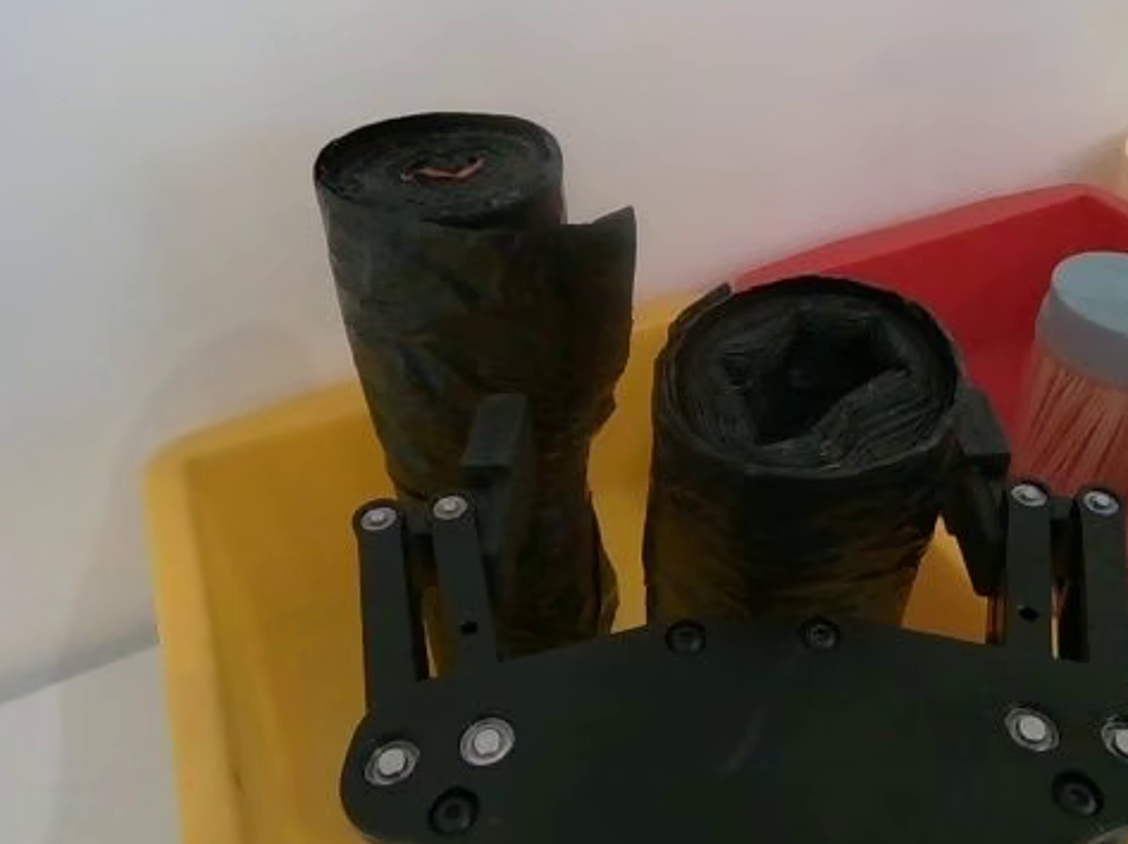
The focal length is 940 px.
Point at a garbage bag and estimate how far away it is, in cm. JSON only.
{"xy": [475, 296], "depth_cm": 17.5}
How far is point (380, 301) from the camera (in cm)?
18.0
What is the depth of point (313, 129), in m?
0.237
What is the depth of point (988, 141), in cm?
38.9
